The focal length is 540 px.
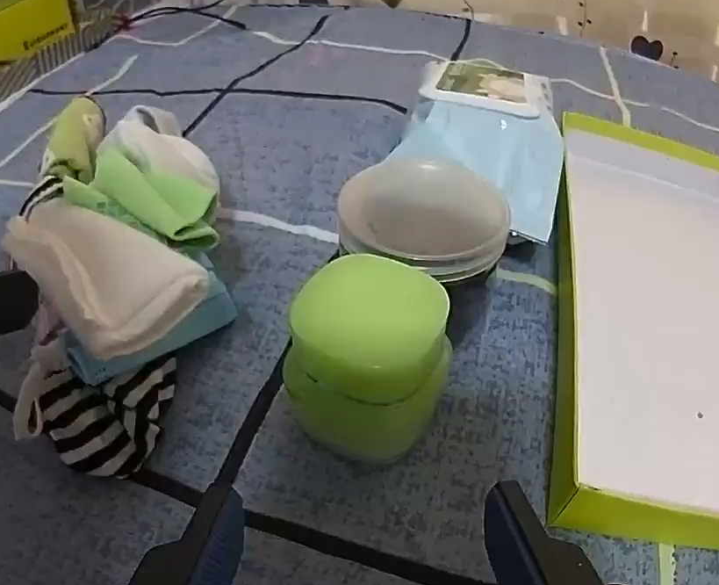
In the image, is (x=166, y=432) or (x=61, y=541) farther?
(x=166, y=432)

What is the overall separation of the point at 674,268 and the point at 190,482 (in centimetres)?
27.9

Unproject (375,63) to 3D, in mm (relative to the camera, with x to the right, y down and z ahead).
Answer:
(15, -219, 484)

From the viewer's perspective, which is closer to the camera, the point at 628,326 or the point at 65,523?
the point at 65,523

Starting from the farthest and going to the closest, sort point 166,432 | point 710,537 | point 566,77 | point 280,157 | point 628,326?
point 566,77 > point 280,157 > point 628,326 > point 166,432 > point 710,537

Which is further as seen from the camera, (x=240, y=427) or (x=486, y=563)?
(x=240, y=427)

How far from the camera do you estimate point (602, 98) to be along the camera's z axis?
457 mm

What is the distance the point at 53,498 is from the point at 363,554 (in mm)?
123

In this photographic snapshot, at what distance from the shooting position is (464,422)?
0.21 m

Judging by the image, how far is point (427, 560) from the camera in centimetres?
16.6

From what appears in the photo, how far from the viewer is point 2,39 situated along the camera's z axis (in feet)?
1.77

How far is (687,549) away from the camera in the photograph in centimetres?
16.1

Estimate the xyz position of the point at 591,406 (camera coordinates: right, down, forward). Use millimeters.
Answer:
(98, 46, 210)

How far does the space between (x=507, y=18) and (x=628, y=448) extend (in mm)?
620

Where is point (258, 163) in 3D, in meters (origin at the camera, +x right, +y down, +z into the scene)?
(-0.066, -0.086, 0.347)

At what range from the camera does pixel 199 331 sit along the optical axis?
0.22 metres

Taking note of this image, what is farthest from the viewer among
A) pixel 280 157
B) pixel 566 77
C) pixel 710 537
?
pixel 566 77

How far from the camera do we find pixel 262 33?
56.3 cm

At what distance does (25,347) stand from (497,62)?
1.581ft

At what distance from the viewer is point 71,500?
0.18 meters

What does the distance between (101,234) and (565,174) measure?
0.22m

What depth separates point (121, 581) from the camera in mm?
155

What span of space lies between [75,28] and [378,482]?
0.82m
